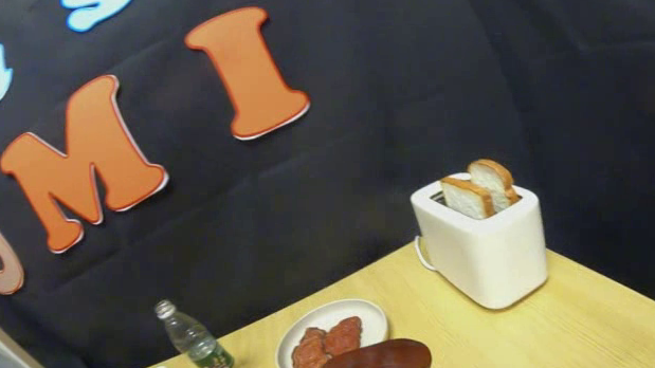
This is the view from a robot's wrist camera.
Q1. Looking at this photo, what's the depth of the spot at <158, 155> (millimetres)?
A1. 590 millimetres

Q2. Given the toaster at <483, 246> and the spot at <319, 348>, return the one closer to the camera.
A2. the toaster at <483, 246>

Q3. Distance between the toaster at <483, 246> and the spot at <158, 155> please
Give it in millimetres.
A3. 574 millimetres

